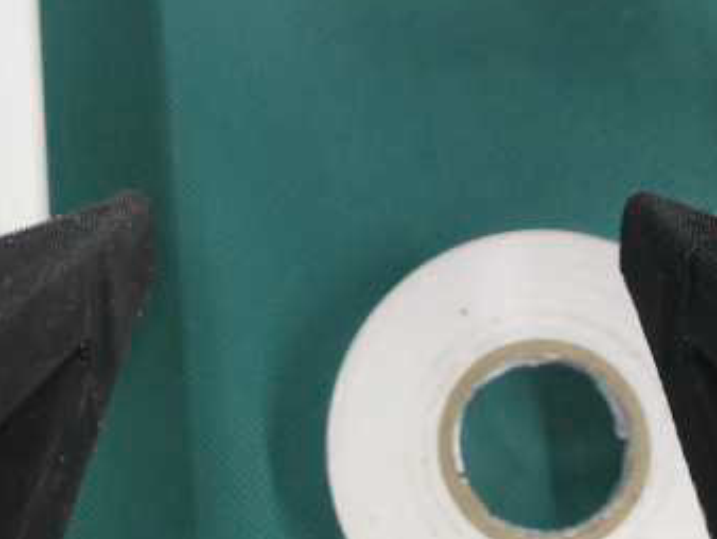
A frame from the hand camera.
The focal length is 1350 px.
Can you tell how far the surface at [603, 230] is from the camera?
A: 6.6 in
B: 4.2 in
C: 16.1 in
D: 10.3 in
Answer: D
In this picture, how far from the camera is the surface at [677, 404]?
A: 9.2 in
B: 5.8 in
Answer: B
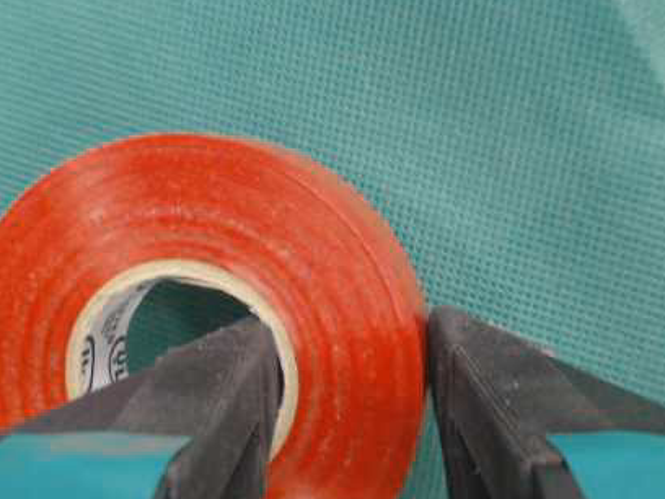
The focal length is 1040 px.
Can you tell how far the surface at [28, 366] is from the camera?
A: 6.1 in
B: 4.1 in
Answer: A
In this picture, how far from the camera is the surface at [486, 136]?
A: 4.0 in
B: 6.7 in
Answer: B
